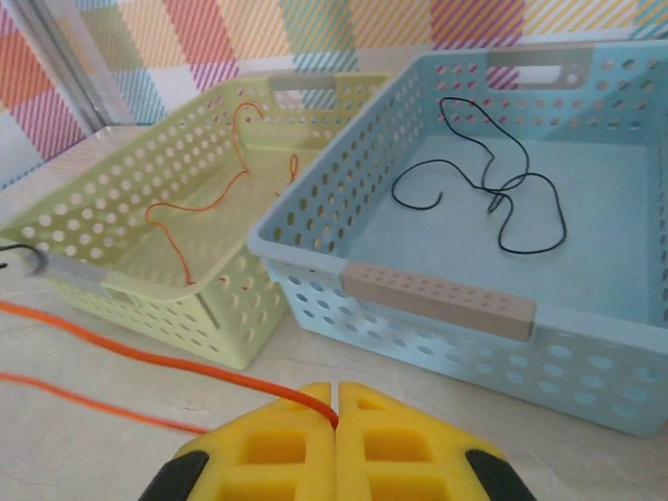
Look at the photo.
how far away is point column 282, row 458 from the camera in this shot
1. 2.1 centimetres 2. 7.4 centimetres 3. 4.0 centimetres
2. 7.4 centimetres

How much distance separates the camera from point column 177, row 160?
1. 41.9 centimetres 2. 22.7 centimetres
1. 41.9 centimetres

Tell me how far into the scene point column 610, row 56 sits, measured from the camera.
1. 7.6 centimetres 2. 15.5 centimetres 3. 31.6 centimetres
3. 31.6 centimetres

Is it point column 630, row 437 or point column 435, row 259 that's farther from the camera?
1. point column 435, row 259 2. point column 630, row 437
1. point column 435, row 259

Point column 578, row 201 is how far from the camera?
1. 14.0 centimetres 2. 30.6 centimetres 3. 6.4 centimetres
2. 30.6 centimetres

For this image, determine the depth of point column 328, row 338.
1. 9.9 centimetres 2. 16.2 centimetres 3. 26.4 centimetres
3. 26.4 centimetres

